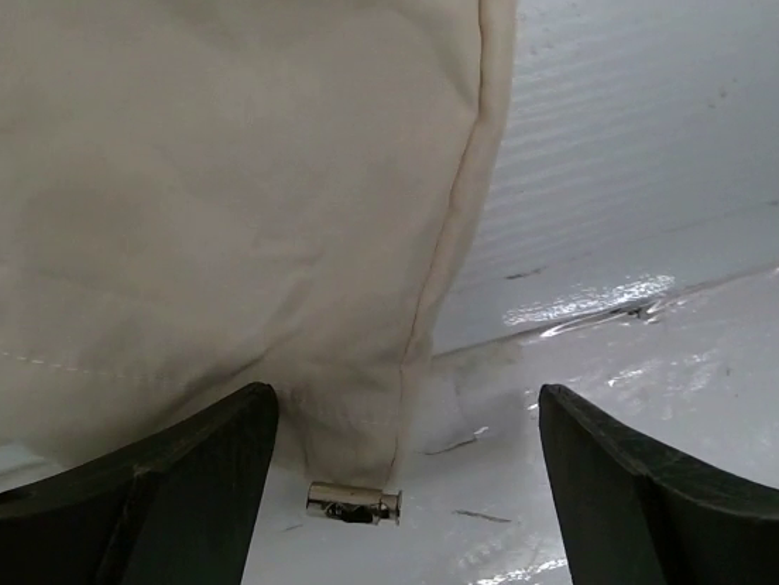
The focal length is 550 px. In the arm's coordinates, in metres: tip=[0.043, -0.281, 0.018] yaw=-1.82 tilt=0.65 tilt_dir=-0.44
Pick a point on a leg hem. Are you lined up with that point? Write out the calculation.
Leg hem: at (352, 440)
Where the gripper would land if lowered straight down: (401, 384)
Gap right in the image ≈ -0.015 m
Gap up in the image ≈ -0.016 m
Image right, in the arm's axes = (cos(yaw), sin(yaw)) = (cos(-1.82), sin(-1.82)) = (-0.247, -0.969)
Image up, in the arm's axes = (-sin(yaw), cos(yaw)) = (0.969, -0.247)
Move = gap right × image right + gap up × image up = -0.015 × (-0.247, -0.969) + (-0.016) × (0.969, -0.247) = (-0.012, 0.018) m
Goal = tip + move = (0.043, -0.281) + (-0.012, 0.018) = (0.031, -0.263) m
Distance to move = √((-0.012)² + 0.018²) = 0.022 m
Lined up (within 0.02 m)? 0.022 ≥ 0.02, so no
